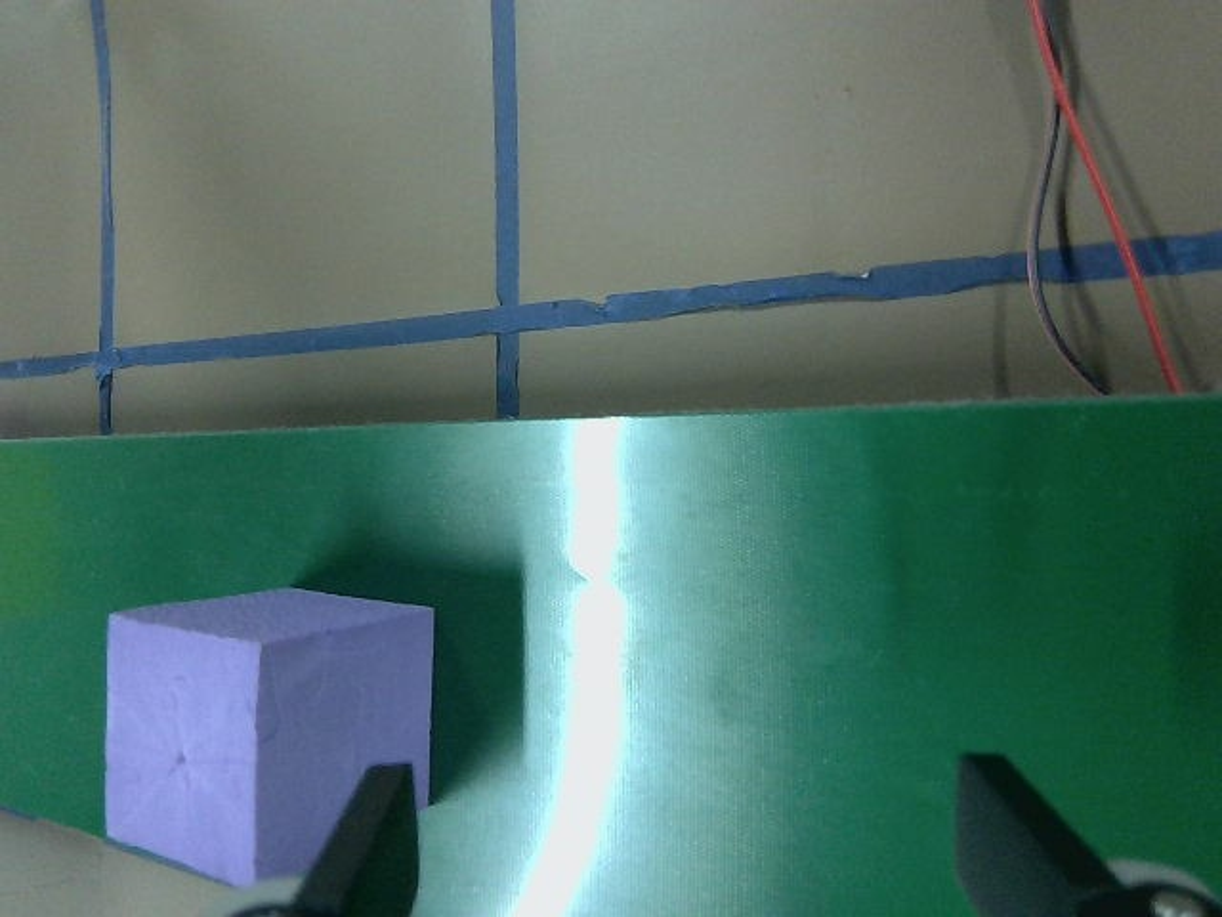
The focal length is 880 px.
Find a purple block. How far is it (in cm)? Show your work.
Position in the image: (252, 705)
Edges: (108, 733), (428, 739)
Span in the image = √((428 − 108)² + (739 − 733)²) = 320 px
Real span ≈ 8.0 cm
Distance = focal length × real span / span in the image = 880 × 8.0 / 320 = 22.0 cm
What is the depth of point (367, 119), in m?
0.35
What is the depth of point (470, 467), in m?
0.24
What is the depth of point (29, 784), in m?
0.34
